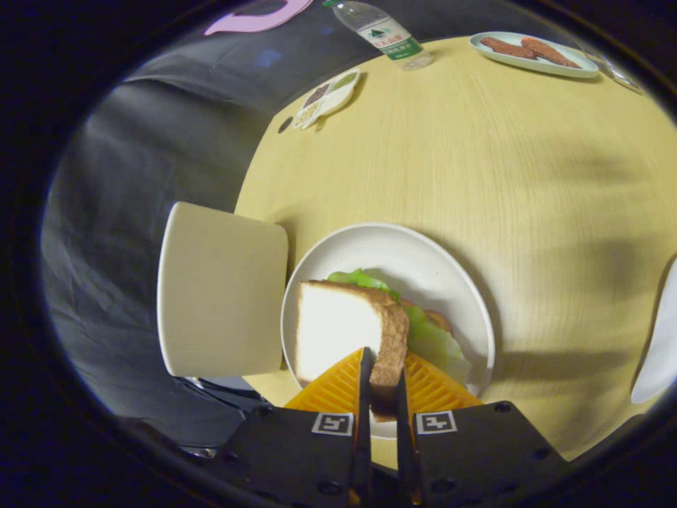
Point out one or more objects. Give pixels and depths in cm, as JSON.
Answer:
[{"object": "bread slice", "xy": [344, 331], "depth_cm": 13.8}, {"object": "plate", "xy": [415, 247], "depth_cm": 16.6}]

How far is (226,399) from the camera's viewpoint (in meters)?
0.63

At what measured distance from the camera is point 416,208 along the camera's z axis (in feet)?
0.63

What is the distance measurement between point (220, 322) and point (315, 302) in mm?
144

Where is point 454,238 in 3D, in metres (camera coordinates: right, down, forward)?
(0.088, -0.015, 0.162)

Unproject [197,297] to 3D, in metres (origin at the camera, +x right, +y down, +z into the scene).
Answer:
(-0.152, 0.048, 0.208)

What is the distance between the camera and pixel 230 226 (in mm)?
248

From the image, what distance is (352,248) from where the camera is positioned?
0.21 metres

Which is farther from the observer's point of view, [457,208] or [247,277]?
[247,277]

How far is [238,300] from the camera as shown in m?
0.24

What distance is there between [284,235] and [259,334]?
5.85 inches

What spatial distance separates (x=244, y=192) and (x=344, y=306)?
1.706 feet

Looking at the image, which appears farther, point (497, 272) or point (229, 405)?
point (229, 405)

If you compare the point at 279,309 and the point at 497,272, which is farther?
the point at 279,309

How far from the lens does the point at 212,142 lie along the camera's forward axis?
0.60 m

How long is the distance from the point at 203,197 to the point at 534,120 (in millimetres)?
811

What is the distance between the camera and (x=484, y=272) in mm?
140

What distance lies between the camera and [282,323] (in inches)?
9.52
